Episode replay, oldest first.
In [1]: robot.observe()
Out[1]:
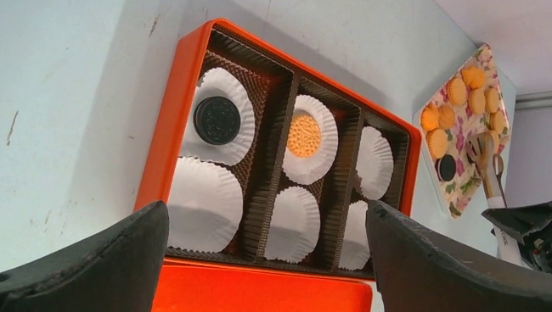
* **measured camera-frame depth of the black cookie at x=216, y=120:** 0.344 meters
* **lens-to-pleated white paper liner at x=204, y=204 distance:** 0.341 meters
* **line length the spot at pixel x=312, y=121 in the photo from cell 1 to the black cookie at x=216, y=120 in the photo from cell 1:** 0.121 meters
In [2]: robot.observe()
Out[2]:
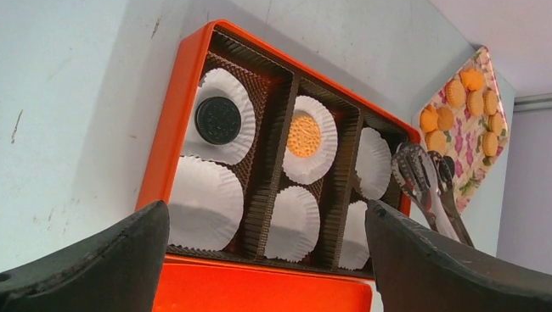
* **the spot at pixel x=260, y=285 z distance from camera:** 0.386 meters
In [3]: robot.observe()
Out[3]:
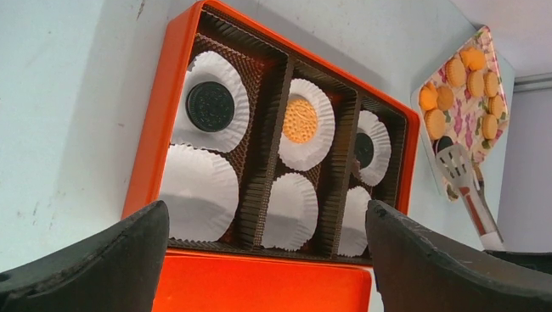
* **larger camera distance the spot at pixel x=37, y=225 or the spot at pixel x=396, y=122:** the spot at pixel x=396, y=122
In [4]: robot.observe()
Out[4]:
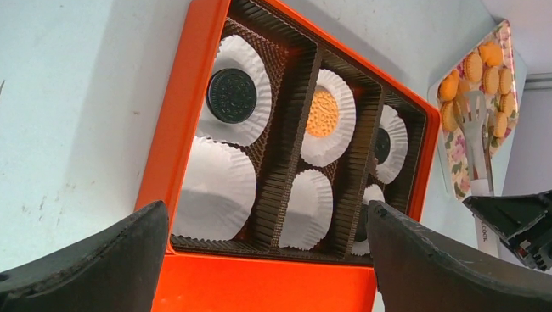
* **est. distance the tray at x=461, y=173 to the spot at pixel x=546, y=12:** 0.300 meters
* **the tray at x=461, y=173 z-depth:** 0.629 meters
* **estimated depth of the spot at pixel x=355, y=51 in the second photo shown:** 0.491 meters
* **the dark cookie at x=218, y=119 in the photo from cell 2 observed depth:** 0.348 meters
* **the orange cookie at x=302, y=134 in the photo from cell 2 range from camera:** 0.413 meters
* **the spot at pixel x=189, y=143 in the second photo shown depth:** 0.332 meters
